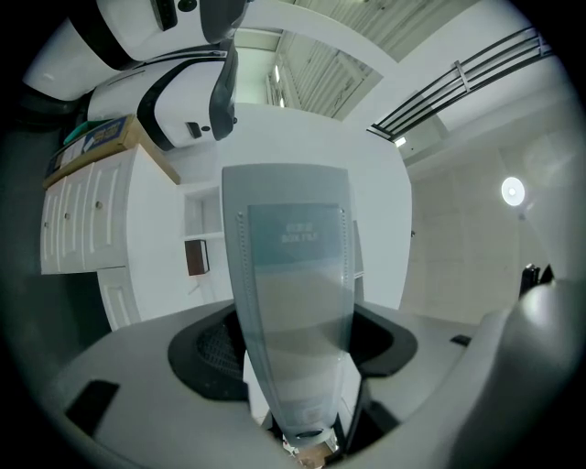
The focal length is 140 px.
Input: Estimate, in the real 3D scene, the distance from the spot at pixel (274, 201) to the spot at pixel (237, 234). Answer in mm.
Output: It's about 26 millimetres.
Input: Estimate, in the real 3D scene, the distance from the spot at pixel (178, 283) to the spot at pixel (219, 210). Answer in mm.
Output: It's about 499 millimetres.
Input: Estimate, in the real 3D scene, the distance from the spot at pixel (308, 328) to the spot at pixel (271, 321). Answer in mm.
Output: It's about 23 millimetres.
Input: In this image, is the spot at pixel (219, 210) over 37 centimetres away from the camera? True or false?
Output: true
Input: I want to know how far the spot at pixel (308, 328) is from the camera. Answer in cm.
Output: 7.5 centimetres, roughly.
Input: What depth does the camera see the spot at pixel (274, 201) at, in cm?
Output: It's about 7.2 centimetres away.
